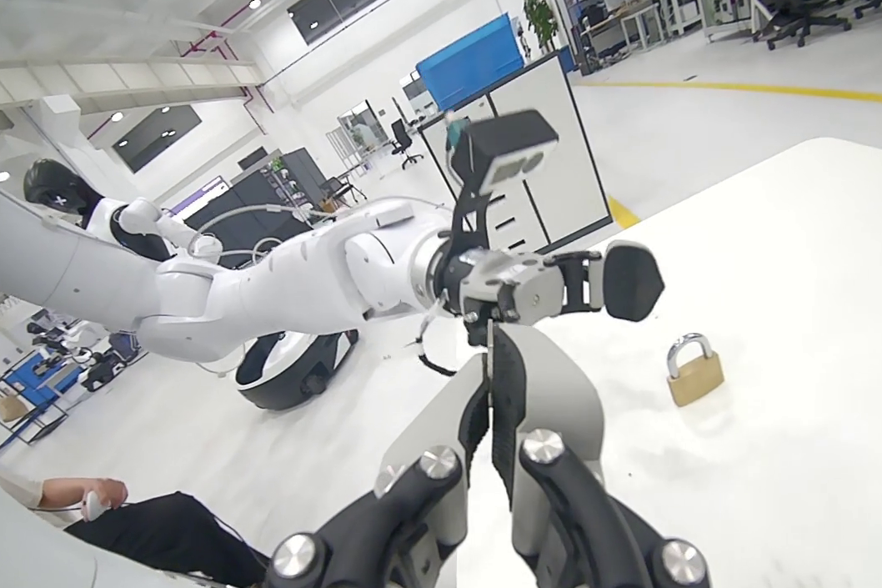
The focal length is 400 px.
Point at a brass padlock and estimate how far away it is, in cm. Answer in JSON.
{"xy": [699, 377], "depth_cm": 32.1}
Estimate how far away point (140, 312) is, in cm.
38.5
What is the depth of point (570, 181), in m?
2.106
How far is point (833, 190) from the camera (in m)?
0.435
